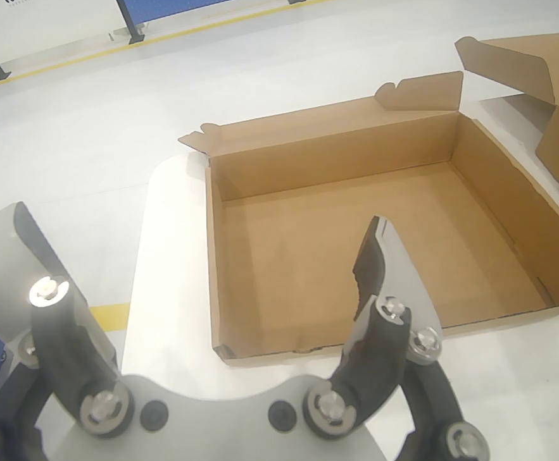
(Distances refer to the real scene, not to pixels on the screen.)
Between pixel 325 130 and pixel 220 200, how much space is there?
0.528 ft

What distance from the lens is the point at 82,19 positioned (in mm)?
2264

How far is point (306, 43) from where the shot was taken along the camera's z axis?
82.40 inches

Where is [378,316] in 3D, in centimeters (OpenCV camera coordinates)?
(2.4, 2.1, 8.2)

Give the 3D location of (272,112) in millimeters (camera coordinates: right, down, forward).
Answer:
(-34, -659, 1675)

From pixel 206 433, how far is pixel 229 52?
2.543 m

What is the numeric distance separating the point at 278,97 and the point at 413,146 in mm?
1519

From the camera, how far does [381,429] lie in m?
0.265

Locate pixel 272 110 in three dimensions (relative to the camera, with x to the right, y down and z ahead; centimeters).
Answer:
(-3.4, -68.0, 168.9)

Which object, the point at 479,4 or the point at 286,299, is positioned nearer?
the point at 286,299

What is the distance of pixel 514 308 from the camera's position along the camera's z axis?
12.36 inches

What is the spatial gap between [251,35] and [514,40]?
2.201 metres

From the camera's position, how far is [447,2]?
2232 mm

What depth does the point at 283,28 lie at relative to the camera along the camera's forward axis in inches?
89.66

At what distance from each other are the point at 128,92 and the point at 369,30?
176.6cm

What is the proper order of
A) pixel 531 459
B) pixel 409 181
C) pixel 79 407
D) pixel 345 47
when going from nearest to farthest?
1. pixel 79 407
2. pixel 531 459
3. pixel 409 181
4. pixel 345 47

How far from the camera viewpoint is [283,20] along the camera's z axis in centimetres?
237.2

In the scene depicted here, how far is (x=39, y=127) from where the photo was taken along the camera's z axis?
1.820m

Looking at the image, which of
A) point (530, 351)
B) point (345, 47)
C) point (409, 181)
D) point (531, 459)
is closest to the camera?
point (531, 459)

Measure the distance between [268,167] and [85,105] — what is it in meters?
2.238

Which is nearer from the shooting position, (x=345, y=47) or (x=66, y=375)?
(x=66, y=375)

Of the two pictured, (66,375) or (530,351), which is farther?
(530,351)

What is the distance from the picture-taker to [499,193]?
353 millimetres
